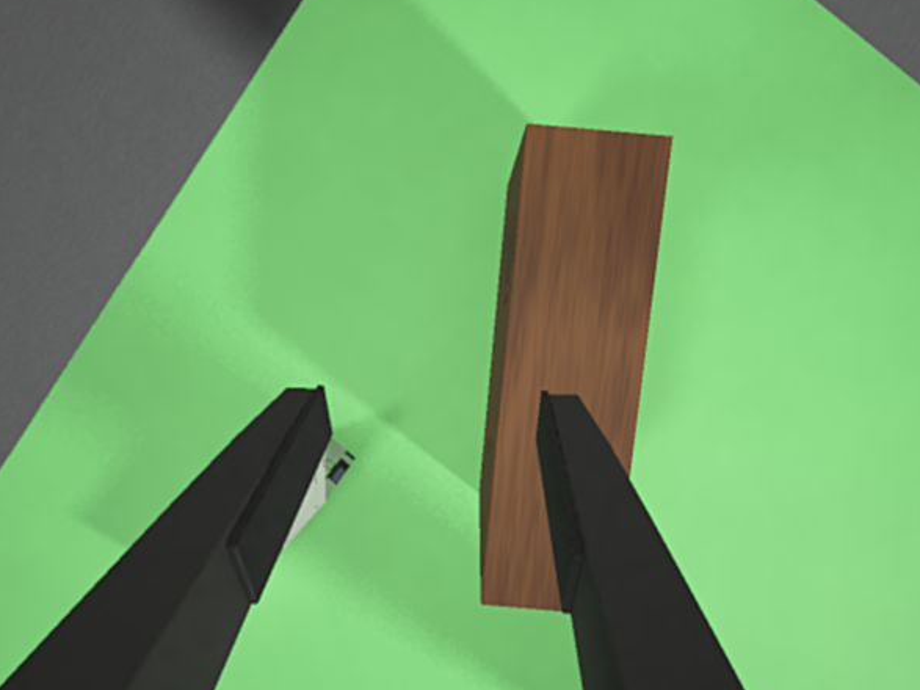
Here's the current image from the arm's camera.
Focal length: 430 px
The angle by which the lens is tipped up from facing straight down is 8°.
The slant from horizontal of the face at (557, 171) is 0°.
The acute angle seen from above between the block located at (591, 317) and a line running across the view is 85°.
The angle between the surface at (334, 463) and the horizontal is 90°.
